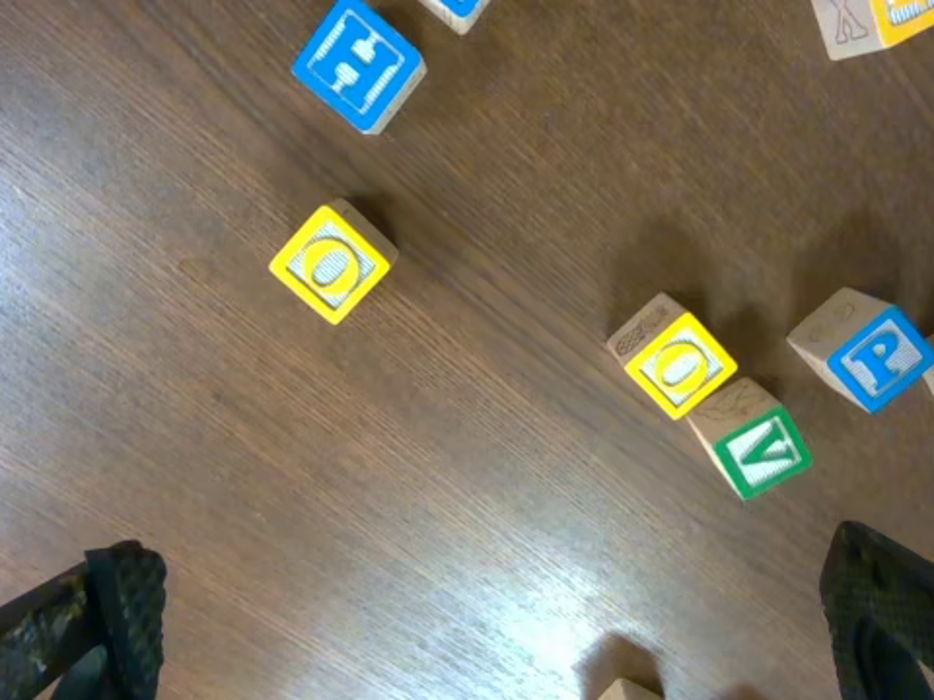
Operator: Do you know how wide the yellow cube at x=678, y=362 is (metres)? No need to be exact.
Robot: 0.04m
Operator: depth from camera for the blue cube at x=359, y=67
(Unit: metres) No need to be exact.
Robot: 0.19m
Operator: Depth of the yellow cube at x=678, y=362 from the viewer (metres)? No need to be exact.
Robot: 0.22m
